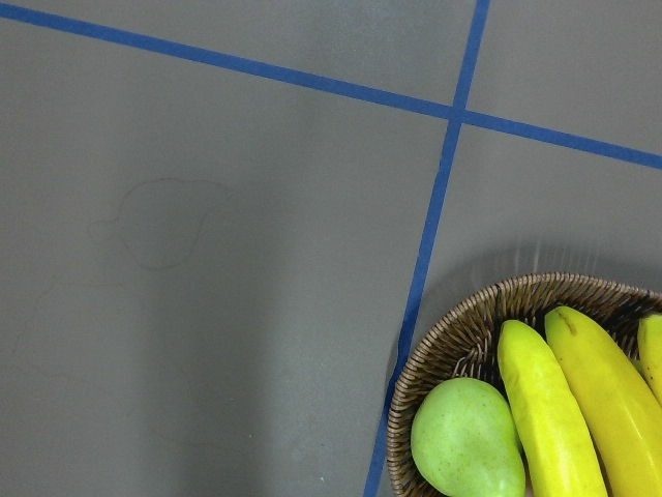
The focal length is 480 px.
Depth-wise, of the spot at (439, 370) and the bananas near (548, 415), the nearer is the bananas near (548, 415).
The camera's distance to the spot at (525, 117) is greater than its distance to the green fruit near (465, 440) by 2.7 inches.
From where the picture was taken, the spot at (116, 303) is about 14.1 inches away.
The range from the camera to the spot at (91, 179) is 13.9 inches.
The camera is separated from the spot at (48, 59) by 13.8 inches.
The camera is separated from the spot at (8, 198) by 13.9 inches.
